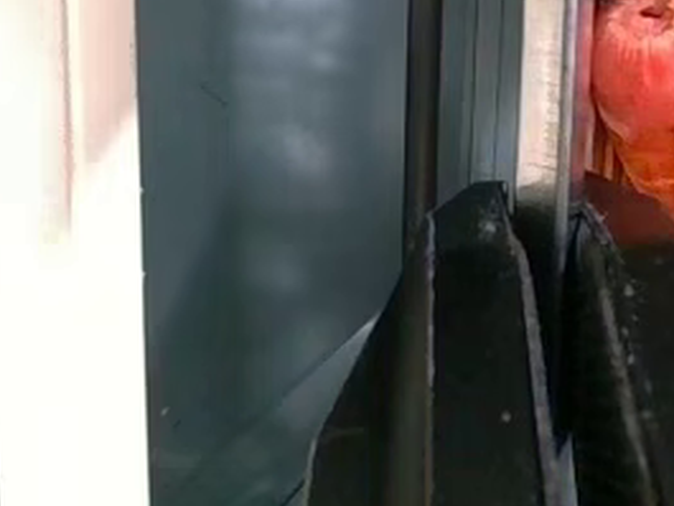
The spot at pixel (619, 364) is it farther from camera than the spot at pixel (639, 49)? Answer yes or no.
No
depth of the spot at pixel (545, 52)
Give it in millimeters.
83
Tell me the distance from the viewpoint to the spot at pixel (481, 237). Give it in millimeters.
80
